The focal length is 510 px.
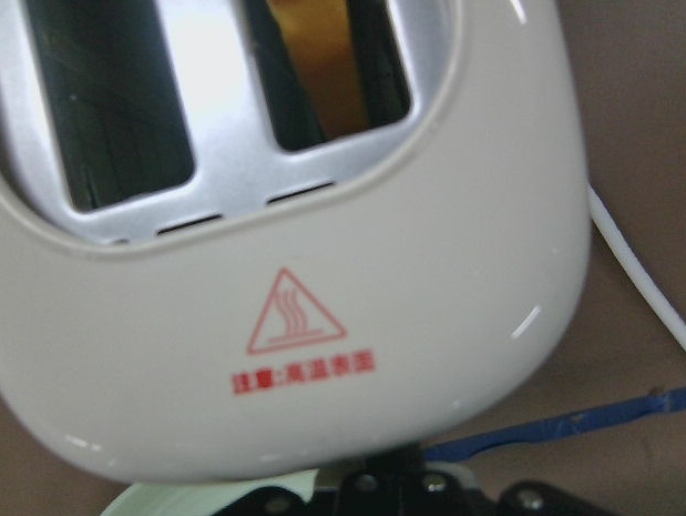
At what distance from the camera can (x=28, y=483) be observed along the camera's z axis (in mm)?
266

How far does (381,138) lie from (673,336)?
0.666ft

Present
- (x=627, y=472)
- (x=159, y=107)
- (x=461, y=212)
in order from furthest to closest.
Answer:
(x=627, y=472) > (x=159, y=107) > (x=461, y=212)

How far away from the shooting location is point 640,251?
228 mm

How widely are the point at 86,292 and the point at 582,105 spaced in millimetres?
221

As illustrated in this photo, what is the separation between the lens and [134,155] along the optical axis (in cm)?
12.2

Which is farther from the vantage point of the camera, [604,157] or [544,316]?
[604,157]

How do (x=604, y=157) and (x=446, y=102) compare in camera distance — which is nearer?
(x=446, y=102)

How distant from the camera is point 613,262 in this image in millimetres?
230

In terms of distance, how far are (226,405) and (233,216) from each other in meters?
0.03

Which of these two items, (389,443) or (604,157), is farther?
(604,157)

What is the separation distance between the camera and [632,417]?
22.9 centimetres

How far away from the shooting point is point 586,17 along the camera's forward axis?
0.23 meters

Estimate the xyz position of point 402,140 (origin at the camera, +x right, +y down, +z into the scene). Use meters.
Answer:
(0.011, -0.021, 0.092)

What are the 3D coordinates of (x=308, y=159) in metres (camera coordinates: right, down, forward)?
(-0.006, -0.018, 0.095)

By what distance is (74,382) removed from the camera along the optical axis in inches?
3.77

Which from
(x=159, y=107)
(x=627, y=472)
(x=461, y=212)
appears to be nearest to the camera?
(x=461, y=212)

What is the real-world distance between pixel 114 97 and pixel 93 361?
0.06 metres

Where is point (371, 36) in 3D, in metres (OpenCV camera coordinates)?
(0.006, -0.043, 0.098)

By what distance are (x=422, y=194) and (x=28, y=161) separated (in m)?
0.08

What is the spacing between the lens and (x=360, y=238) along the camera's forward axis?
0.09 metres

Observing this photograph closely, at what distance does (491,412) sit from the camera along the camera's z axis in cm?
23.7
